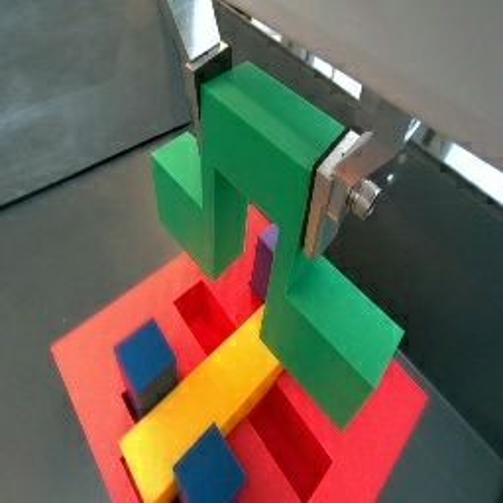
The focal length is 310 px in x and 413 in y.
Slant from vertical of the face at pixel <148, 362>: 89°
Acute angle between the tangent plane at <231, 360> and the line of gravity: 90°
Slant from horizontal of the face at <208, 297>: 90°
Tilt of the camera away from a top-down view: 42°
